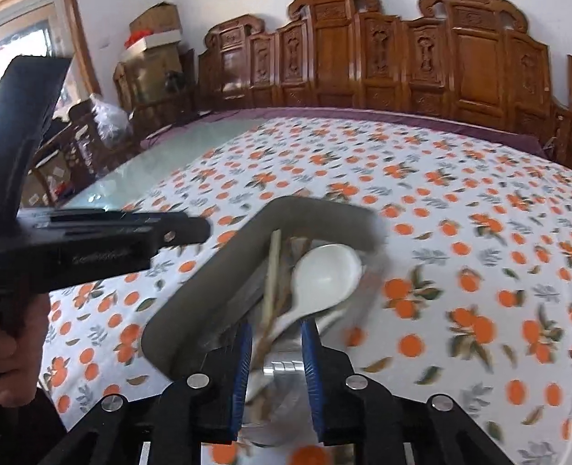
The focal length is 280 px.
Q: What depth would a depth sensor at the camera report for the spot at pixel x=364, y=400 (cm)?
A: 6.7 centimeters
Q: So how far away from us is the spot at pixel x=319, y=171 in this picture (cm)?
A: 45.8 centimeters
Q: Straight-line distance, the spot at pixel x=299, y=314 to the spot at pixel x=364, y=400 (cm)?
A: 15.4 centimeters
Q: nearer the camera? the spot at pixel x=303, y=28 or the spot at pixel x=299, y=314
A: The spot at pixel x=299, y=314
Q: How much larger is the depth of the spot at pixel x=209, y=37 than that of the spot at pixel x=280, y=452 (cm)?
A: 144.9 centimeters
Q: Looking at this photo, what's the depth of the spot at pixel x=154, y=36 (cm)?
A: 147.2 centimeters
